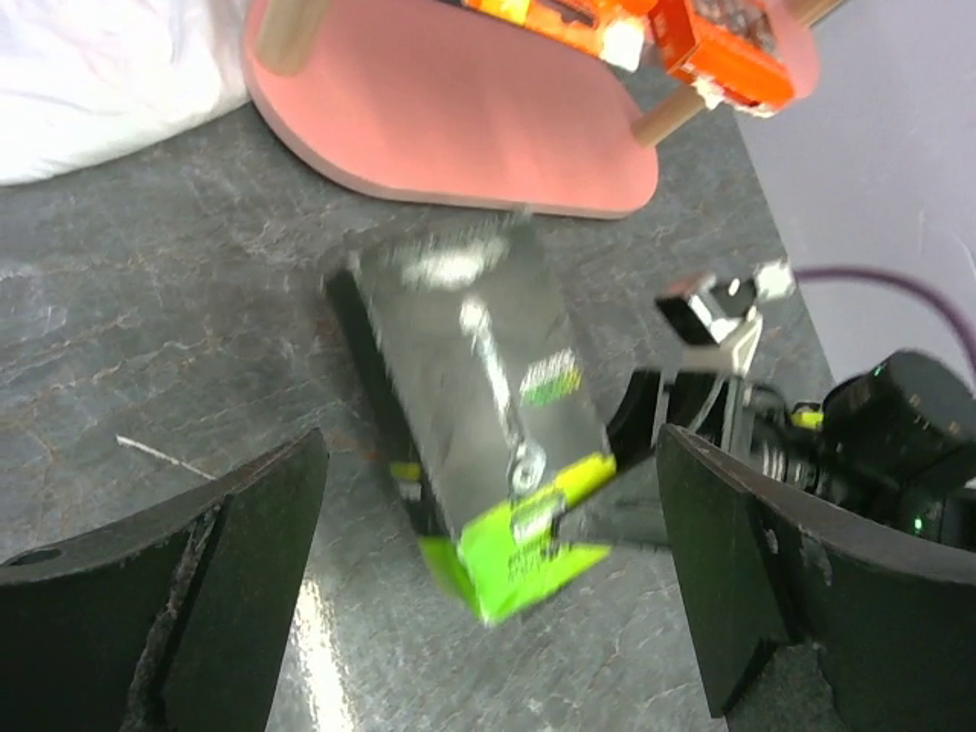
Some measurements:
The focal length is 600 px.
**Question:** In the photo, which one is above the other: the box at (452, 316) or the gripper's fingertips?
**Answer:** In the photo, the box at (452, 316) is above the gripper's fingertips.

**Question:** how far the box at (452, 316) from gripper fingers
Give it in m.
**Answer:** Distance is 0.139 m.

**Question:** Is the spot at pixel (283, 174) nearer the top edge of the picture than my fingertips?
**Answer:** Yes.

